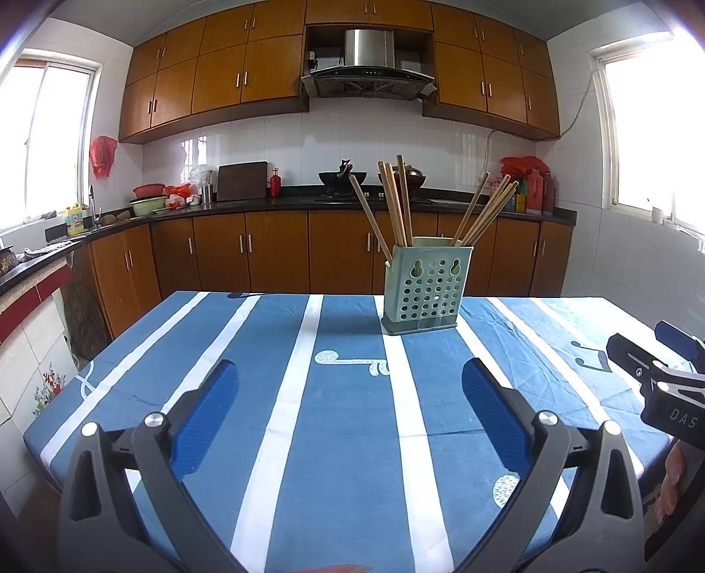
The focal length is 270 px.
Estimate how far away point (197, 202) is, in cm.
187.0
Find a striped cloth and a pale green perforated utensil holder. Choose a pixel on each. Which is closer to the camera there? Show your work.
Striped cloth: at (351, 448), depth: about 22.3 cm
Pale green perforated utensil holder: at (424, 275), depth: about 39.4 cm
Depths: 22.3 < 39.4
Closer: striped cloth
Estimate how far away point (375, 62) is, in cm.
136.0
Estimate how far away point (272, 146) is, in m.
1.846
